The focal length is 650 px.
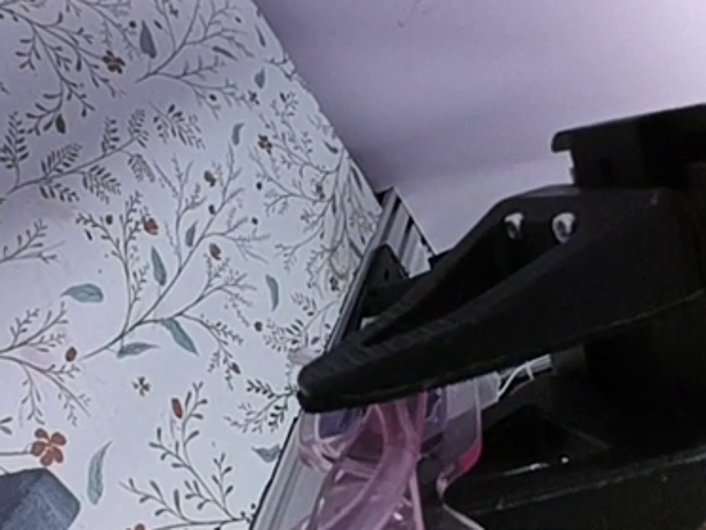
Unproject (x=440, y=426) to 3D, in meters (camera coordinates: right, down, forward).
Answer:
(0.017, 0.032, 0.126)

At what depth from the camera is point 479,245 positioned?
0.151 m

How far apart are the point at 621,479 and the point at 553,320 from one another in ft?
0.121

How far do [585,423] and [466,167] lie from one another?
1.957 ft

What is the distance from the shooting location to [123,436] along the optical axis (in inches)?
11.55

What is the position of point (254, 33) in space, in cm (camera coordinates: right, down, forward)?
(-9.4, -21.9, 58.1)

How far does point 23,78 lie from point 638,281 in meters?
0.326

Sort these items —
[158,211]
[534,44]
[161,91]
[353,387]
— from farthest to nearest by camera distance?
[534,44] → [161,91] → [158,211] → [353,387]

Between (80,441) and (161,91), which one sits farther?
(161,91)

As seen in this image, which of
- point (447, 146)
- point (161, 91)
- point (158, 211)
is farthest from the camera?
point (447, 146)

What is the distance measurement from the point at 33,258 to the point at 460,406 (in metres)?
0.236

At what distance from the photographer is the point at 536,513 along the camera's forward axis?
0.118 metres

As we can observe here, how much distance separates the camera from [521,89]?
0.650 meters

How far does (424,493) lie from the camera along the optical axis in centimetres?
11.4

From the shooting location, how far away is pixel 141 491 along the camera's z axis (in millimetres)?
288

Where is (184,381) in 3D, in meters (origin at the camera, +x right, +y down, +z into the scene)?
(-0.093, 0.064, 0.344)

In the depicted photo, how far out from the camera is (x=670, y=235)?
0.111 metres

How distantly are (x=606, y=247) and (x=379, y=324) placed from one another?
0.050 metres

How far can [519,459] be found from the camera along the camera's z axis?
13.4 cm

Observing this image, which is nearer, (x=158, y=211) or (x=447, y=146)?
(x=158, y=211)

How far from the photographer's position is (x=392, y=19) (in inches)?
24.98

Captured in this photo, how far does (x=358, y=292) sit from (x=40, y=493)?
0.418 m

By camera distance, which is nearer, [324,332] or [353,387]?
[353,387]
